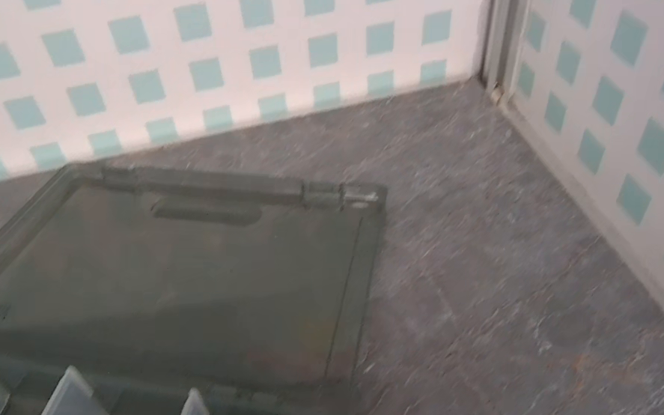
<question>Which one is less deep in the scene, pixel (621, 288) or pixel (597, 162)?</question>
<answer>pixel (621, 288)</answer>
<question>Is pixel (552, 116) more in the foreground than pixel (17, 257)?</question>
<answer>no</answer>
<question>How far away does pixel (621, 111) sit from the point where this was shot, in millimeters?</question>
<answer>415</answer>
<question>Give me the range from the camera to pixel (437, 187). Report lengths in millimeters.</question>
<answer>430</answer>
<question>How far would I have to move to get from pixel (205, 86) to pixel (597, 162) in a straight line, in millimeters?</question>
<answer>379</answer>
